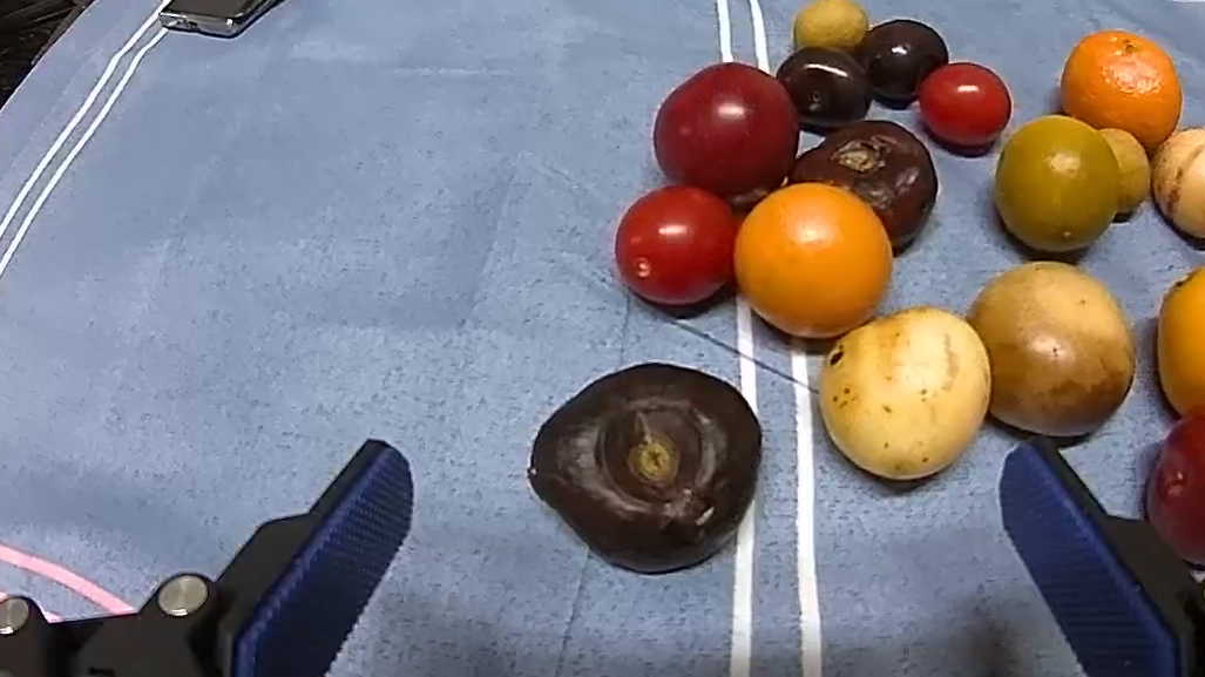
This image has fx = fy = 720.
(1) Scanning the photo from right to left, which object comes up first: the dark purple mangosteen at (645, 485) or the pale yellow fruit at (904, 390)?
Solution: the pale yellow fruit
(2) To shove the pale yellow fruit at (904, 390) toward the middle of the image, which side of it do you press on, left or right?
Solution: right
